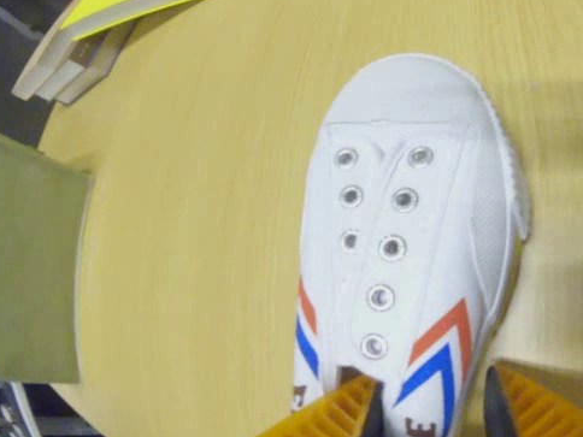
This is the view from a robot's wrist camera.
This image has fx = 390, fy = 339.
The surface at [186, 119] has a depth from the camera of 315 mm.
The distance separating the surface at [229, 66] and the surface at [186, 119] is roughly 61 mm.
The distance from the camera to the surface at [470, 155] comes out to 122 mm.
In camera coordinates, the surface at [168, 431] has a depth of 258 mm.
